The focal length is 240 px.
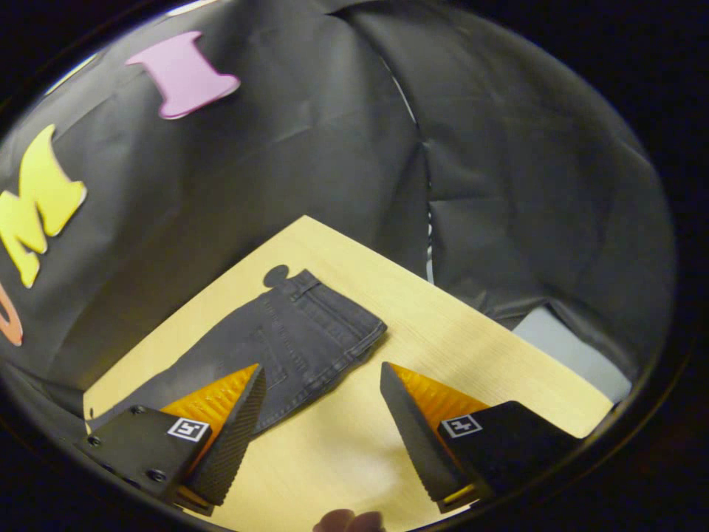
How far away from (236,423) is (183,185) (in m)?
0.471

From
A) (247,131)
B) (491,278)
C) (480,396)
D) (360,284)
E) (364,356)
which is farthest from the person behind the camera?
(491,278)

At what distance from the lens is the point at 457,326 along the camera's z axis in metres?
0.203

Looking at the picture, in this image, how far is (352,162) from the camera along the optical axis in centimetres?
51.0

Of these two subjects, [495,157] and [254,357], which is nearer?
[254,357]

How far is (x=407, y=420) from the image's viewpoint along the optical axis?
0.086m

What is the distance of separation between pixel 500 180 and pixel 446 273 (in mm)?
467

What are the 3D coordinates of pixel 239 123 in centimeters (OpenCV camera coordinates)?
(-21.3, -32.7, 34.9)

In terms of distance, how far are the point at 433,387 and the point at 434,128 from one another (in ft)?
2.259

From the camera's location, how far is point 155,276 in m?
0.382

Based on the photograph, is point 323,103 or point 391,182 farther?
point 391,182

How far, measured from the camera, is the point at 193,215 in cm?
38.5

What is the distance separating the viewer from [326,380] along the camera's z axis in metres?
0.193

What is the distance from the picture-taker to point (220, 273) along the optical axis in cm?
46.9

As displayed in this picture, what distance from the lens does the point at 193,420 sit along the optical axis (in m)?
0.059

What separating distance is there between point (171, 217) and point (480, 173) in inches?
31.21

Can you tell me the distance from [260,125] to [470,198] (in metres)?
0.618

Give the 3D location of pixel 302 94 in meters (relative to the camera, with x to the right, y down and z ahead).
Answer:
(-0.093, -0.423, 0.379)

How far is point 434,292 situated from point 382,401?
0.136 meters

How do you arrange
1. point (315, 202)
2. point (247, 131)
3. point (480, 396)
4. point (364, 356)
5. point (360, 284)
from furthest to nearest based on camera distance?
point (315, 202) → point (247, 131) → point (360, 284) → point (364, 356) → point (480, 396)

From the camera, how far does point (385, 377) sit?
13.1cm

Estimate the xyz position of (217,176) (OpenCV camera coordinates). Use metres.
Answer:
(-0.261, -0.205, 0.379)
